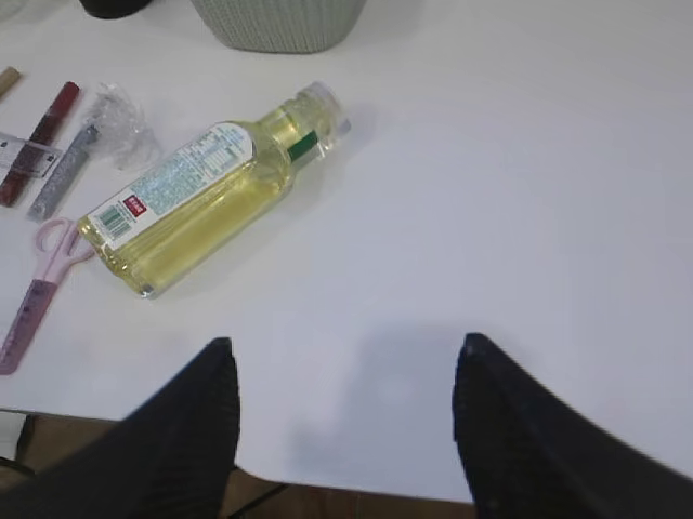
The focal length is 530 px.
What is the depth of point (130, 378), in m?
0.36
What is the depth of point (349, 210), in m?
0.41
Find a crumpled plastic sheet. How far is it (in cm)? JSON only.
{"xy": [122, 121], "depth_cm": 44.8}
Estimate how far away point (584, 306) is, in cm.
35.3
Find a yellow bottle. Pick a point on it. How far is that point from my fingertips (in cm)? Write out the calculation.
Where the fingertips would meet: at (343, 350), depth ≈ 12.1 cm
Yellow bottle: at (211, 194), depth ≈ 35.8 cm
Ahead = object depth - fingertip depth = 35.8 - 12.1 = 23.7 cm
Right of the fingertips ≈ -9.1 cm
Down from the fingertips ≈ -5.6 cm
Total distance = √(ahead² + right² + down²) = √(23.7² + (-9.1)² + (-5.6)²) = 26.0 cm
